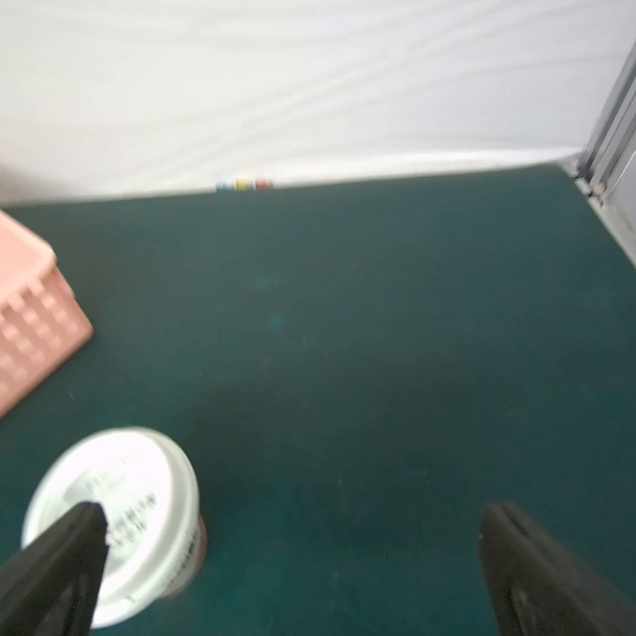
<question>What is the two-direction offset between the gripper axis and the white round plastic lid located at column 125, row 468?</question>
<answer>7.6 centimetres to the left, then 5.9 centimetres down.</answer>
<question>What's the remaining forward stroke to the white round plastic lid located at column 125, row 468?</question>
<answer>7.0 centimetres.</answer>
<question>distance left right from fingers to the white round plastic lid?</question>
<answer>7.6 centimetres to the left.</answer>
